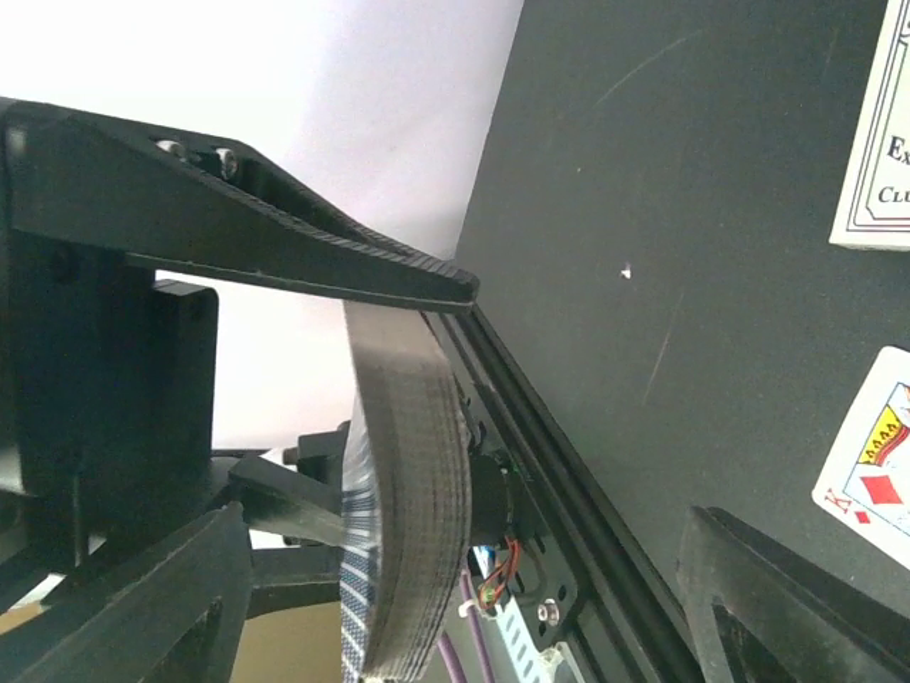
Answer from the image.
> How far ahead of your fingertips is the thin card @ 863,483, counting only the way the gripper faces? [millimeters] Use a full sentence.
In the gripper's forward direction, the gap from the tips to the thin card @ 863,483 measures 78 millimeters.
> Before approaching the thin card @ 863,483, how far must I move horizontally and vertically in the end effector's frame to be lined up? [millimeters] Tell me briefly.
It's 136 millimeters right and 52 millimeters down.
